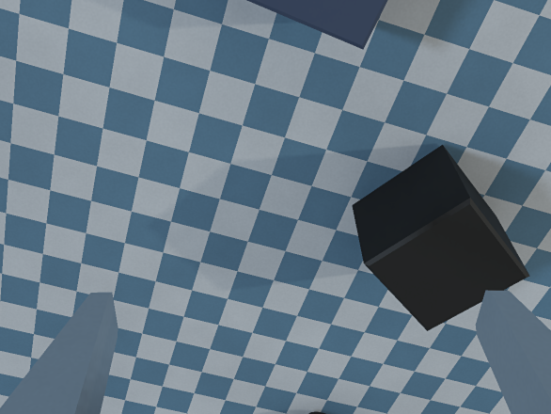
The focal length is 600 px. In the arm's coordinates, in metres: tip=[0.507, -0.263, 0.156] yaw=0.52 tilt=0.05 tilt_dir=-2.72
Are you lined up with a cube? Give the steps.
Cube: pixel (435, 240)
Where the gripper would land: (287, 89)
Offset right in the picture ≈ 0.045 m
Offset up in the picture ≈ -0.033 m
Picture right, in the arm's axes = (cos(yaw), sin(yaw)) = (cos(0.52), sin(0.52)) = (0.868, 0.497)
Picture up, in the arm's axes = (-sin(yaw), cos(yaw)) = (-0.497, 0.868)
Move = offset right · picture right + offset up · picture up = 0.045 · (0.868, 0.497) + (-0.033) · (-0.497, 0.868) = (0.055, -0.006) m
Goal = tip + move = (0.507, -0.263) + (0.055, -0.006) = (0.562, -0.269) m
Length of the move = √(0.055² + (-0.006)²) = 0.055 m
Lined up (within 0.02 m)? 0.055 ≥ 0.02, so no
